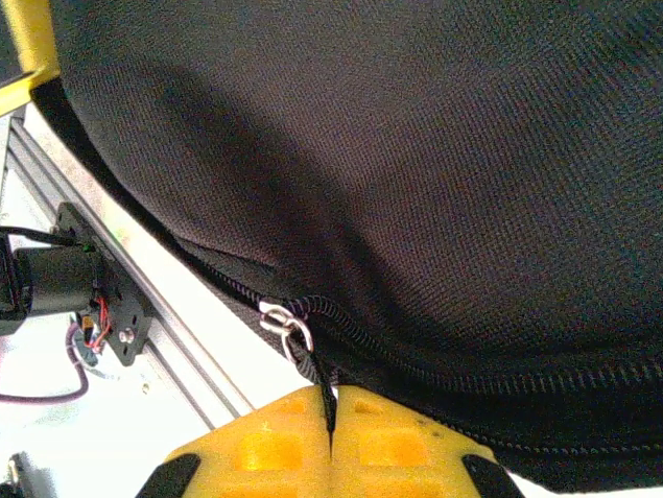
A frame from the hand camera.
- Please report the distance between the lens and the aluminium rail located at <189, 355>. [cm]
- Roughly 32.0 centimetres.
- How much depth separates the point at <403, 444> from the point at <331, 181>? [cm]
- Close to 7.4 centimetres.
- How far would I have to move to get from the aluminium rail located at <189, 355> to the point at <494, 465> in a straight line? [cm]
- Approximately 29.8 centimetres.
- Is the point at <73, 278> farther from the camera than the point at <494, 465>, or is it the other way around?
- The point at <73, 278> sits farther back.
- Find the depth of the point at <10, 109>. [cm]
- Approximately 17.3 centimetres.
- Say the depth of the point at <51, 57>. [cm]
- Around 15.4 centimetres.
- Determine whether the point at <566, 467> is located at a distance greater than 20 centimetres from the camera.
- no
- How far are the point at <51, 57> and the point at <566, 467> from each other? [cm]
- They're about 20.9 centimetres apart.
